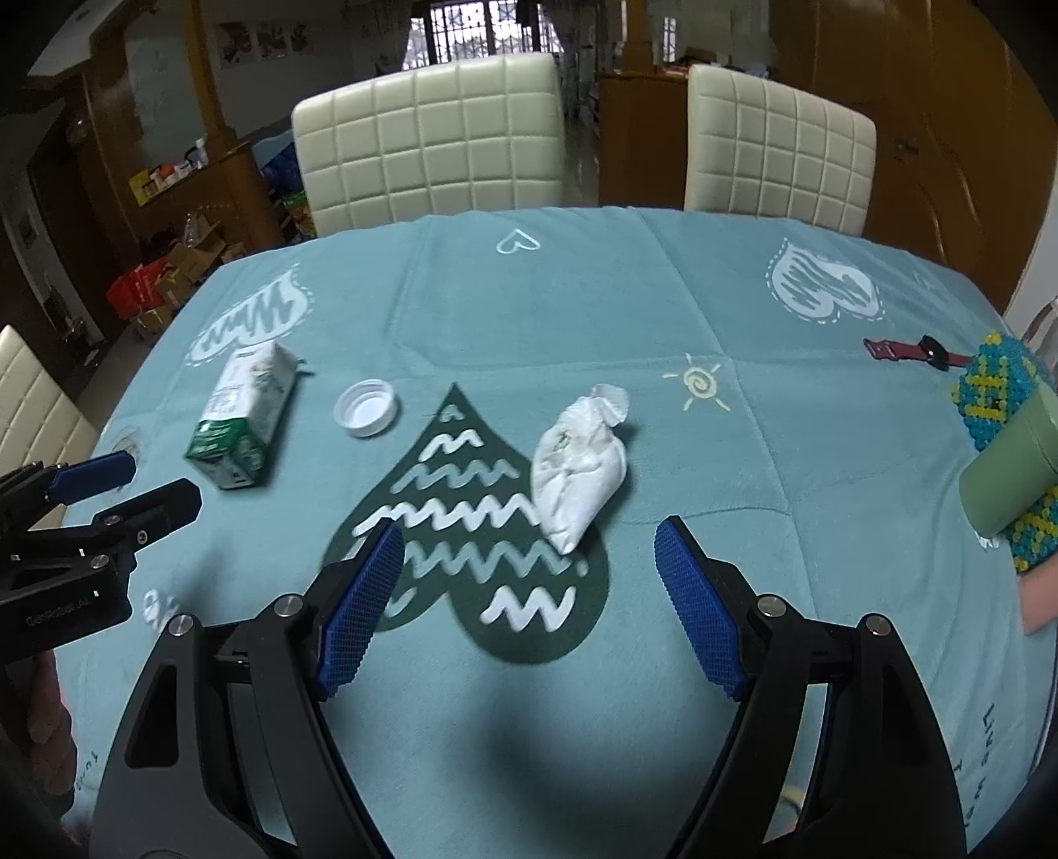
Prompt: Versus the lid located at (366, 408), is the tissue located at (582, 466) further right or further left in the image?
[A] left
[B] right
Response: [B]

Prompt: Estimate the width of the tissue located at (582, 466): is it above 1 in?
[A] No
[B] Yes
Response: [B]

